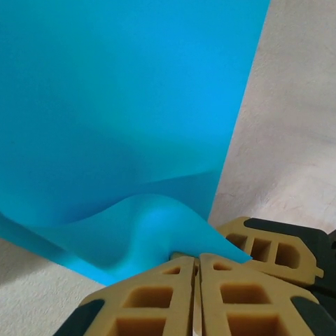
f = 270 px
How far must I translate sideways so my jaws align with the sheet @ (x=111, y=126)?
A) left: 3 cm
B) right: 3 cm
Answer: A
Tell me whether the jaws would still fall short of the sheet @ (x=111, y=126) once pushed 3 cm along their axis.
A) No
B) Yes
Answer: A
